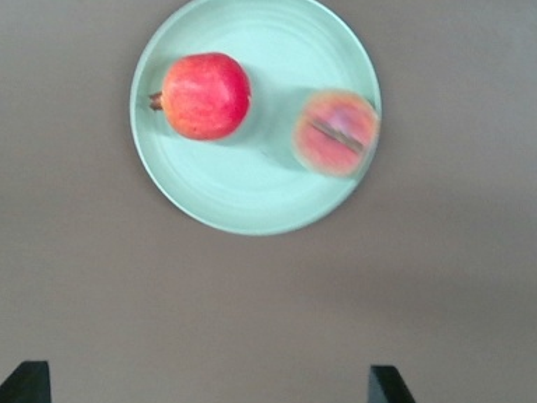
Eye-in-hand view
Input: Estimate depth: the green plate. (in cm) Digits only.
Output: 52.5
Input: Not the length, the width: how wide is the green plate? (in cm) Digits only.
Output: 23.3
